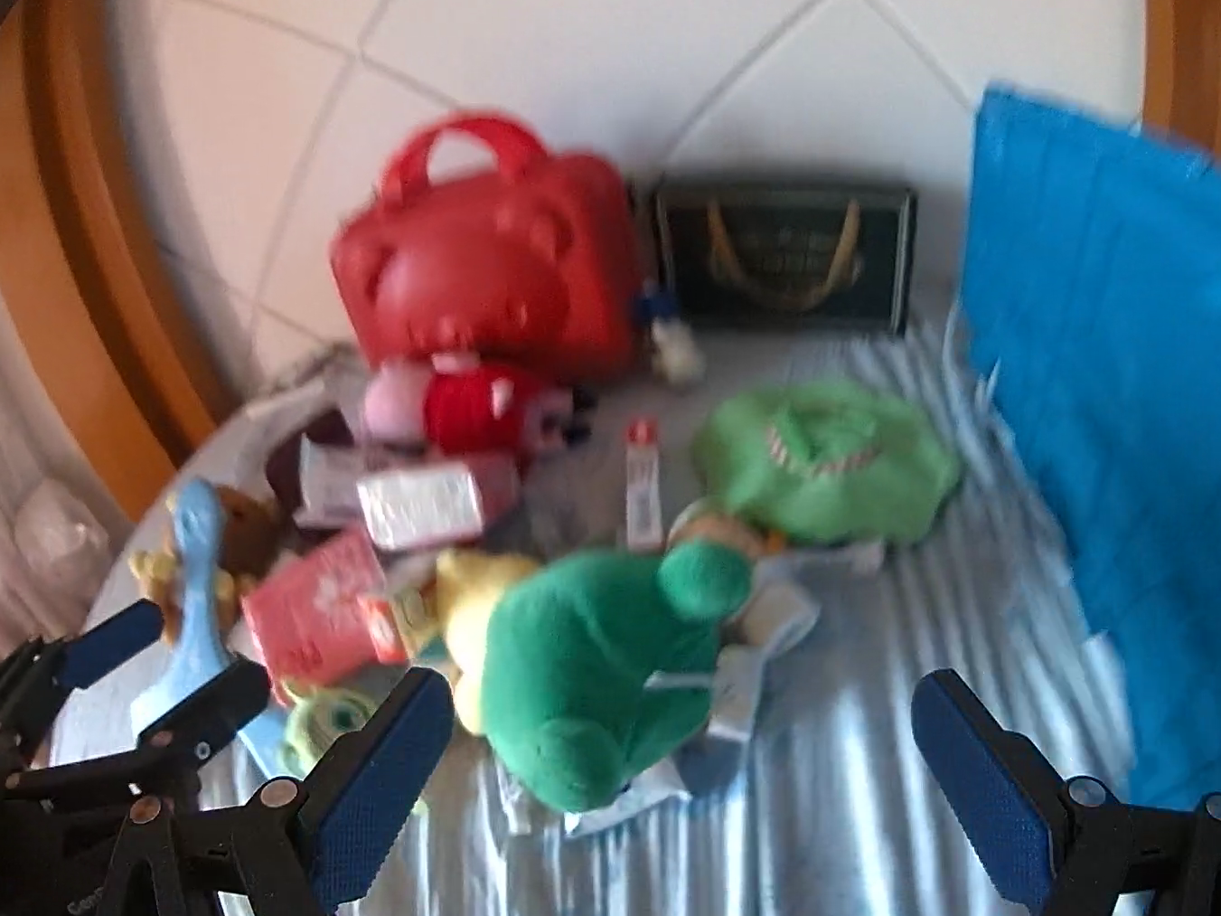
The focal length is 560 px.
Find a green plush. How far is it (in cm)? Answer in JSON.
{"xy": [581, 633], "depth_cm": 21.5}
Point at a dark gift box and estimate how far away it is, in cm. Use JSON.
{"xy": [746, 253], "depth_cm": 52.8}
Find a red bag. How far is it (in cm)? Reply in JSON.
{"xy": [515, 261], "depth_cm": 42.3}
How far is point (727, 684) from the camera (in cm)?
29.7
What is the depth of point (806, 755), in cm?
28.1
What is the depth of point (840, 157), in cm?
56.9
